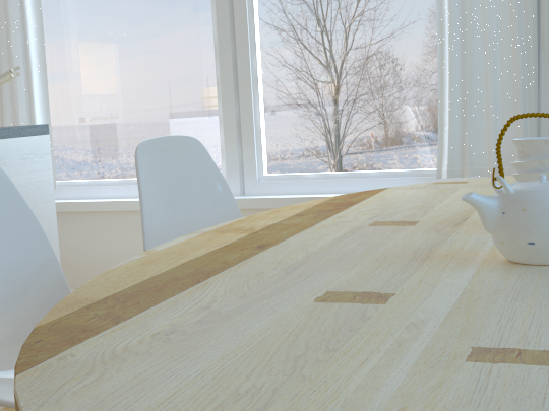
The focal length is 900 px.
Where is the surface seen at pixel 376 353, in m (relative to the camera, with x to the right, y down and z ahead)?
(0.10, 0.14, 0.89)

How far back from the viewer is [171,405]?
76 cm

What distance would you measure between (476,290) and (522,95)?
2.59 m

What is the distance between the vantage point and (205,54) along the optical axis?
4248mm

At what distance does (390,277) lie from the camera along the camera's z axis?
4.10 ft

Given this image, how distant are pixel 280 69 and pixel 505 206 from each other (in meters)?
2.94

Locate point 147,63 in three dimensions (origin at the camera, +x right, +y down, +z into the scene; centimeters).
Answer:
(-62, -69, 435)

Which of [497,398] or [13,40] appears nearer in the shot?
[497,398]

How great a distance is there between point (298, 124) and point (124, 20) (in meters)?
1.02

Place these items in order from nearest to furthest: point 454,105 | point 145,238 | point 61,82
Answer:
point 145,238 < point 454,105 < point 61,82

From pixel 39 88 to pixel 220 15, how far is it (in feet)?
3.26

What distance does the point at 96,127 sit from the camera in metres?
4.50

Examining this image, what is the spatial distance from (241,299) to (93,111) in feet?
11.5

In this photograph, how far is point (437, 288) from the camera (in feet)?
3.82

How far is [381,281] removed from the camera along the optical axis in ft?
4.02

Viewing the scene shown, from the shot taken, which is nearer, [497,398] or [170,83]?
[497,398]

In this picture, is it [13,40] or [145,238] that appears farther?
[13,40]

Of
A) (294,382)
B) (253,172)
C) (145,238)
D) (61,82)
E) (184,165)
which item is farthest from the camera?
(61,82)

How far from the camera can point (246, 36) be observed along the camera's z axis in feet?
13.6

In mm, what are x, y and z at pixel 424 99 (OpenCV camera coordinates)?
(641, -455, 3938)

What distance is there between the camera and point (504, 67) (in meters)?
3.62

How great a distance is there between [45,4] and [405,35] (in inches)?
72.3

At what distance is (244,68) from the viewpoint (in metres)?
4.16
